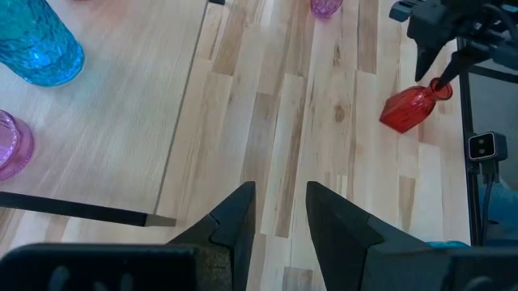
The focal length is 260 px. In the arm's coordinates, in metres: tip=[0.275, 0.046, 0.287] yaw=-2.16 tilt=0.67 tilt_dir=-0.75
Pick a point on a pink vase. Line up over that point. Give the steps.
Pink vase: at (17, 140)
Where the gripper would land: (243, 222)
Gap right in the image: about -0.208 m
Gap up in the image: about 0.061 m
Image right, in the arm's axes = (cos(yaw), sin(yaw)) = (cos(-2.16), sin(-2.16)) = (-0.556, -0.831)
Image up, in the arm's axes = (-sin(yaw), cos(yaw)) = (0.831, -0.556)
Move = gap right * image right + gap up * image up = -0.208 * (-0.556, -0.831) + 0.061 * (0.831, -0.556) = (0.166, 0.139) m
Target = tip + move = (0.275, 0.046) + (0.166, 0.139) = (0.441, 0.185) m
Distance to move = sqrt(0.166^2 + 0.139^2) = 0.217 m
Lined up before the move (within 0.02 m)? 0.217 >= 0.02, so no
